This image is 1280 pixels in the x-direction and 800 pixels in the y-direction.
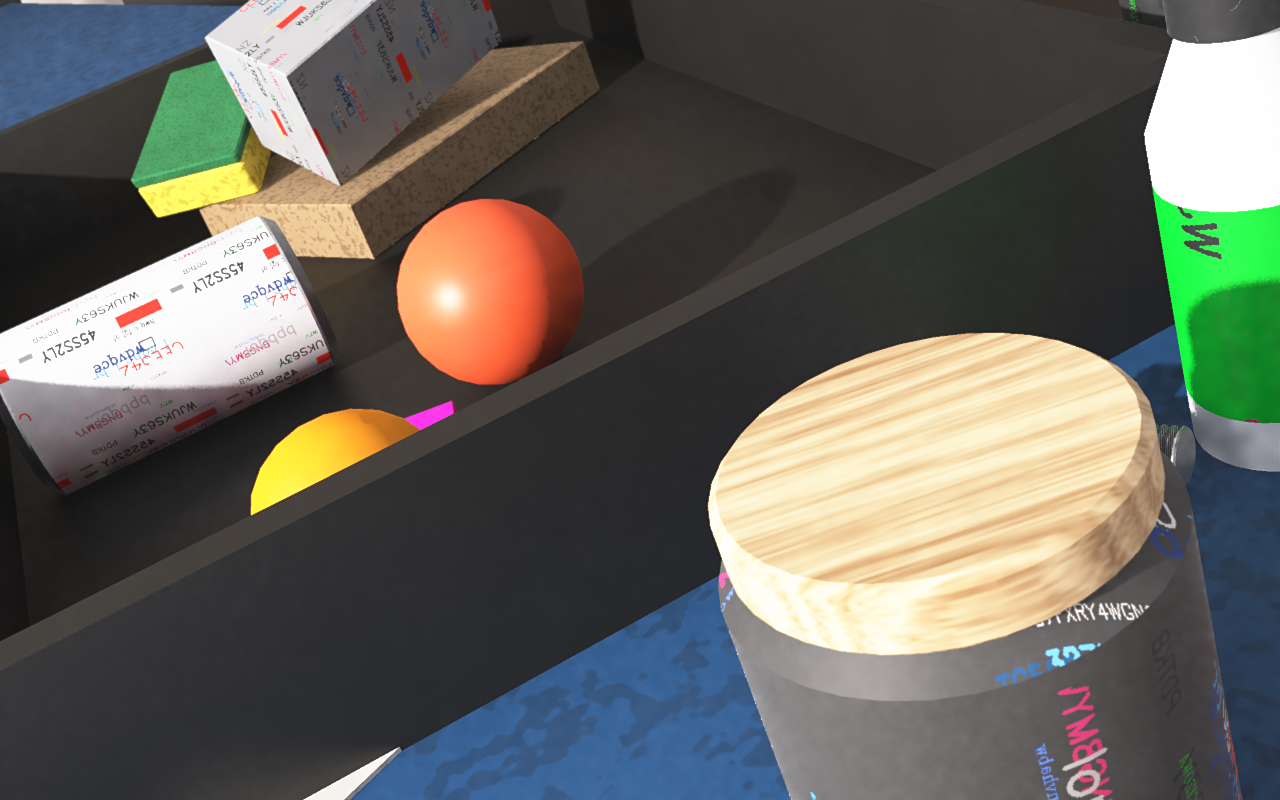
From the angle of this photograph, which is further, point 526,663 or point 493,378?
point 493,378

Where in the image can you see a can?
(161, 355)

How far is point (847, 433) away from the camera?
282 mm

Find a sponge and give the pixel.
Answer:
(199, 145)

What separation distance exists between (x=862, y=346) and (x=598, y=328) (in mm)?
176

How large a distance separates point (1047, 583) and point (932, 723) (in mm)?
30

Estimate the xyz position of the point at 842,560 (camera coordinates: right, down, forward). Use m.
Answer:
(0.033, 0.026, 0.250)

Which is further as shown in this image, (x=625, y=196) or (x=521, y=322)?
(x=625, y=196)

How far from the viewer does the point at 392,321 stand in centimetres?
64.6

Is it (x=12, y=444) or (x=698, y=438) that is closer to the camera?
(x=698, y=438)

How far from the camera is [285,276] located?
58.4cm

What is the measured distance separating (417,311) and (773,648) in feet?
0.961

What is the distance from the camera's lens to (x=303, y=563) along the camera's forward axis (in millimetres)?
375

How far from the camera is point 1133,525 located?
0.810ft

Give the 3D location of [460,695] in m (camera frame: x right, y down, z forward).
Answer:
(-0.048, 0.078, 0.407)

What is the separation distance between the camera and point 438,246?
0.527m

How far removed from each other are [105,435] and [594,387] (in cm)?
26.2

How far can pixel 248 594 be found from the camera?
0.372 m

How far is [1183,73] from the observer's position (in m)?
0.354
